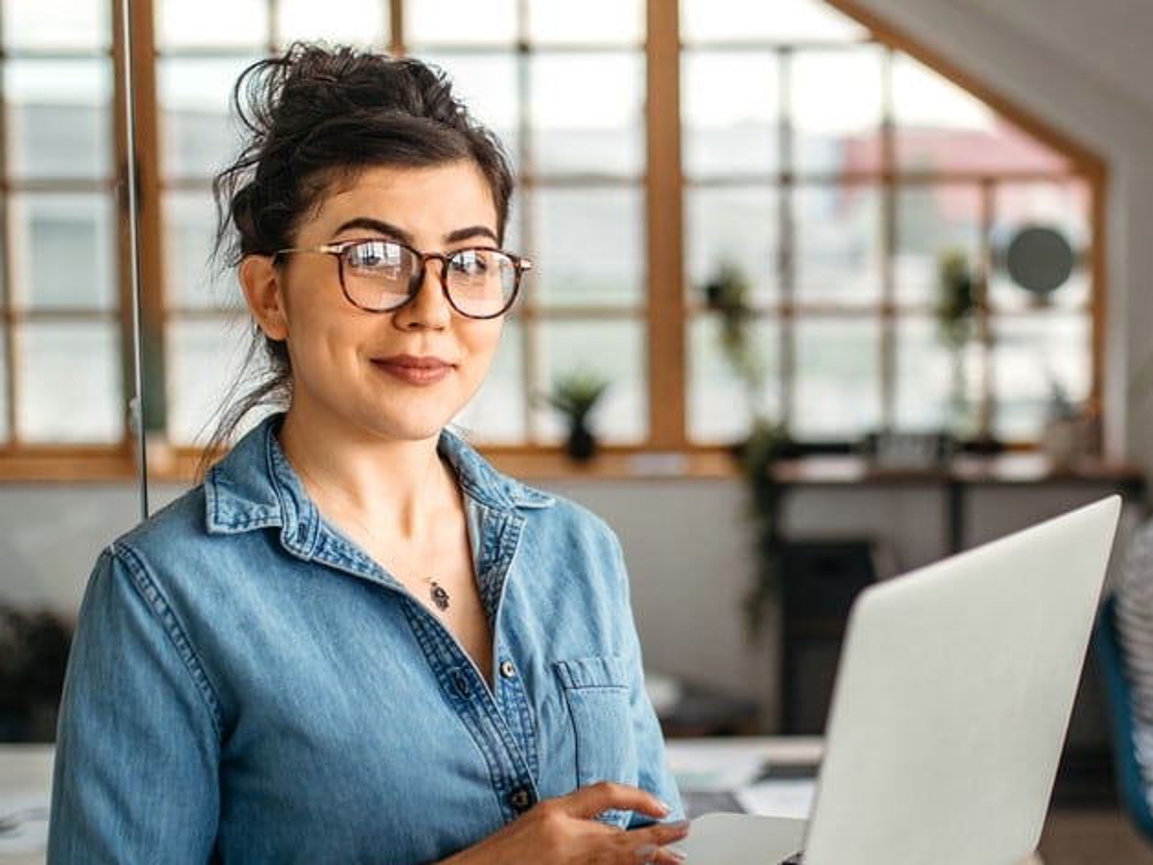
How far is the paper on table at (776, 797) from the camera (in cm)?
260.5
